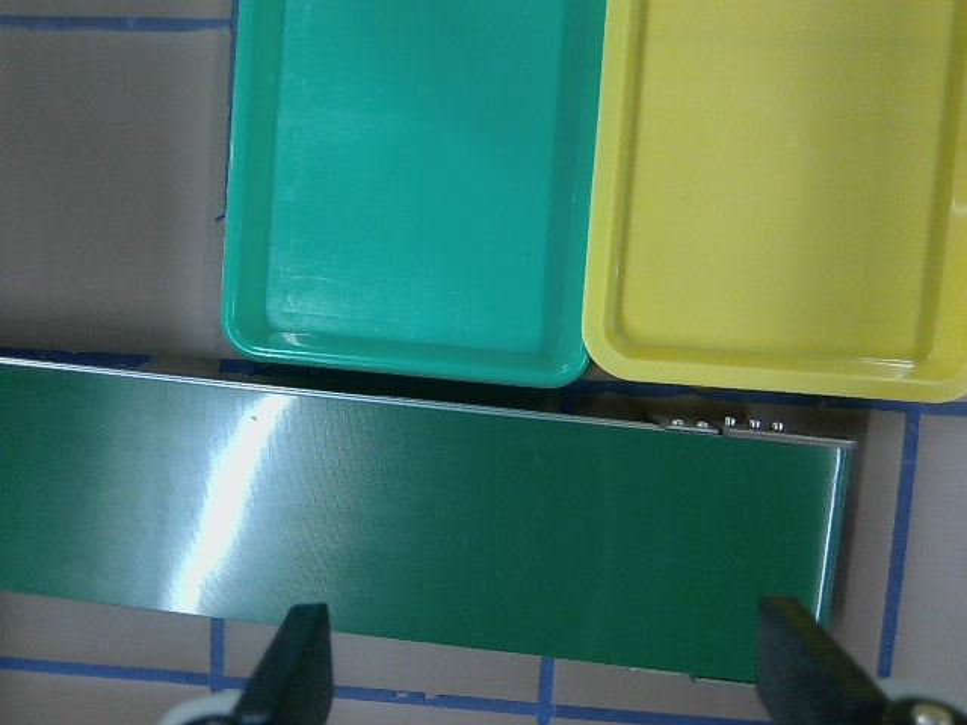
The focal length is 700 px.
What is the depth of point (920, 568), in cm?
48.7
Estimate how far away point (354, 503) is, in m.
0.434
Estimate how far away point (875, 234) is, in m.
0.470
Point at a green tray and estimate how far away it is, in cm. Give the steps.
Location: (414, 135)
Endpoints: (230, 175), (588, 194)
Span in the image = sqrt((588 - 230)^2 + (194 - 175)^2) = 359 px
Real span: about 24.0 cm
Depth = focal length * real span / span in the image = 700 * 24.0 / 359 = 46.8 cm
